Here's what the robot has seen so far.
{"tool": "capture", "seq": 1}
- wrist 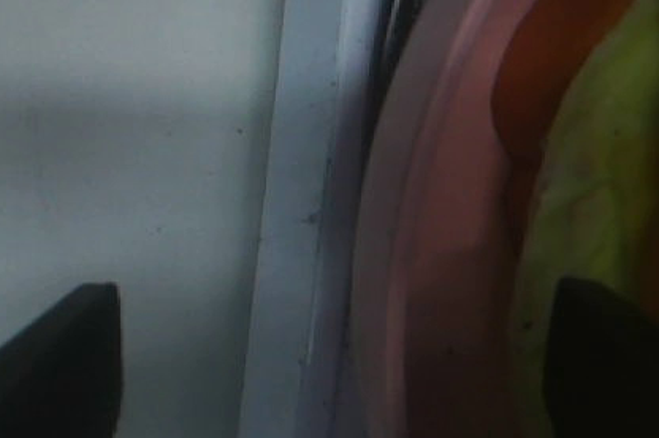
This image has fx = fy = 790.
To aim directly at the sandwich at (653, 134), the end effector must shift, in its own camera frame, up.
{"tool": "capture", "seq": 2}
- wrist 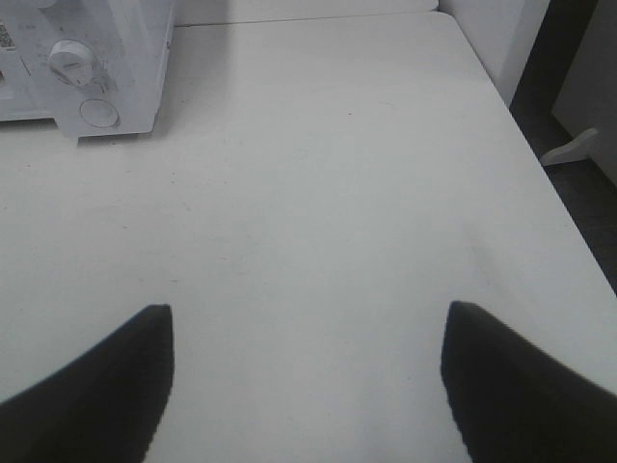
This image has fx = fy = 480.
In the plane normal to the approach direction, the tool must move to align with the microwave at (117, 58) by 16.7 cm left and 4.6 cm up.
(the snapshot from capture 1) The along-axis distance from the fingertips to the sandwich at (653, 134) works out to 3.5 cm.
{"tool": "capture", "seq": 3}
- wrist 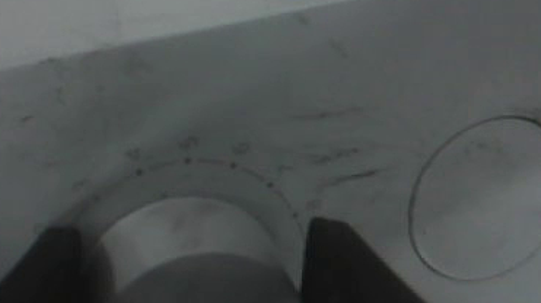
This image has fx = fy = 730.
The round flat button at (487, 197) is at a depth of 14.4 cm.
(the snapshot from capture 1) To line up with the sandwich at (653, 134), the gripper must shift right.
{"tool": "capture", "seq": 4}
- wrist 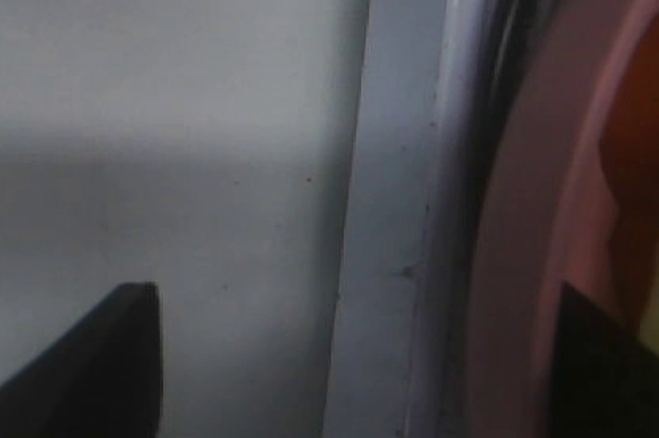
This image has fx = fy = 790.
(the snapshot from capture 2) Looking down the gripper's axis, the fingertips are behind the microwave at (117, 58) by 36.8 cm.
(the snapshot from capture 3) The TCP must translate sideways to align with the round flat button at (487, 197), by 5.9 cm right.
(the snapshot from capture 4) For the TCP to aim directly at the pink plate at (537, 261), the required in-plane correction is 2.9 cm right and 1.4 cm up.
